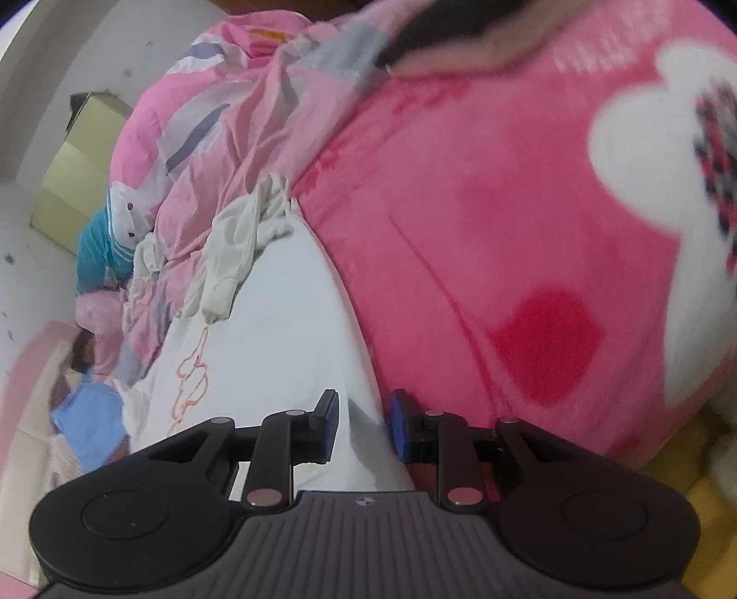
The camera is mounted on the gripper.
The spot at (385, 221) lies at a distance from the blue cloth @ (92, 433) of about 82.0cm.
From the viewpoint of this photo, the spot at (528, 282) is 14.4cm away.
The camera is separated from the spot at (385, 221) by 25.6cm.
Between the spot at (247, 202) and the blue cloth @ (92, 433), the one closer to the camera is the spot at (247, 202).
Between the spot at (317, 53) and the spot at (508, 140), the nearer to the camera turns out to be the spot at (508, 140).
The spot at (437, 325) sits 17.0cm from the camera.
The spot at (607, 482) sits 5.3cm from the camera.
